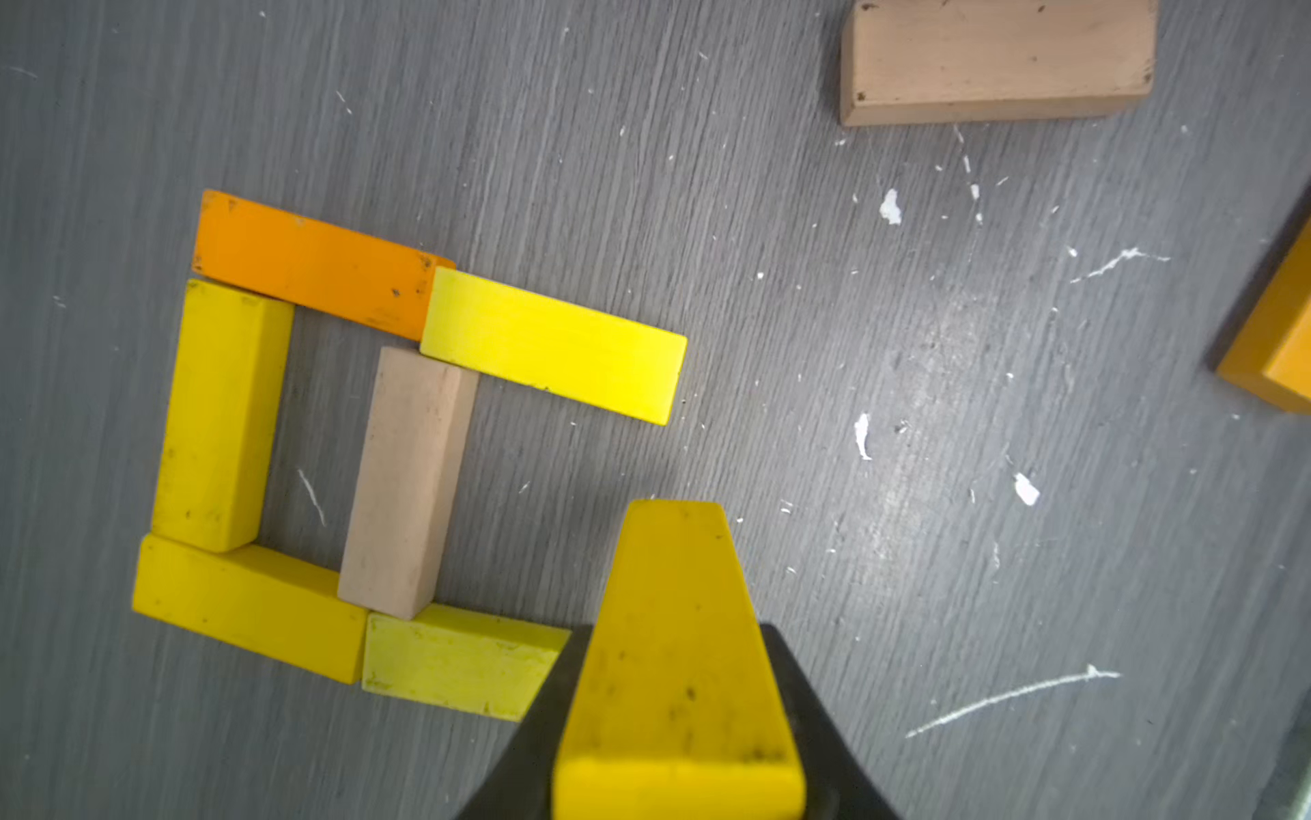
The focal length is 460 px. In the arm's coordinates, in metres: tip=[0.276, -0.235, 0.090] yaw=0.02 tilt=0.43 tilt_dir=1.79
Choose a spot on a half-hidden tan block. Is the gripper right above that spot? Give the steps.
Half-hidden tan block: pixel (420, 411)
Spot straight below the gripper: (685, 530)
Error right in the image ≈ -0.090 m
Error up in the image ≈ 0.044 m
Image right, in the arm's axes = (cos(yaw), sin(yaw)) = (cos(0.02), sin(0.02)) = (1.000, 0.020)
Image up, in the arm's axes = (-sin(yaw), cos(yaw)) = (-0.020, 1.000)
Move = error right * image right + error up * image up = -0.090 * (1.000, 0.020) + 0.044 * (-0.020, 1.000) = (-0.091, 0.042) m
New position = tip + move = (0.276, -0.235) + (-0.091, 0.042) = (0.185, -0.193) m
Length of the move = sqrt((-0.091)^2 + 0.042^2) = 0.100 m
Lined up (within 0.02 m)? 0.100 >= 0.02, so no
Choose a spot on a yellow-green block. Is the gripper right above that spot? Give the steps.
Yellow-green block: pixel (471, 661)
Spot straight below the gripper: (685, 530)
Error right in the image ≈ -0.076 m
Error up in the image ≈ -0.040 m
Image right, in the arm's axes = (cos(yaw), sin(yaw)) = (cos(0.02), sin(0.02)) = (1.000, 0.020)
Image up, in the arm's axes = (-sin(yaw), cos(yaw)) = (-0.020, 1.000)
Move = error right * image right + error up * image up = -0.076 * (1.000, 0.020) + (-0.040) * (-0.020, 1.000) = (-0.075, -0.042) m
New position = tip + move = (0.276, -0.235) + (-0.075, -0.042) = (0.201, -0.277) m
Length of the move = sqrt((-0.075)^2 + (-0.042)^2) = 0.086 m
Lined up (within 0.02 m)? 0.086 >= 0.02, so no
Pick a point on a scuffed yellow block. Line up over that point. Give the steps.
Scuffed yellow block: pixel (502, 331)
Spot straight below the gripper: (685, 530)
Error right in the image ≈ -0.060 m
Error up in the image ≈ 0.069 m
Image right, in the arm's axes = (cos(yaw), sin(yaw)) = (cos(0.02), sin(0.02)) = (1.000, 0.020)
Image up, in the arm's axes = (-sin(yaw), cos(yaw)) = (-0.020, 1.000)
Move = error right * image right + error up * image up = -0.060 * (1.000, 0.020) + 0.069 * (-0.020, 1.000) = (-0.061, 0.068) m
New position = tip + move = (0.276, -0.235) + (-0.061, 0.068) = (0.215, -0.167) m
Length of the move = sqrt((-0.061)^2 + 0.068^2) = 0.091 m
Lined up already (within 0.02 m)? 0.091 >= 0.02, so no
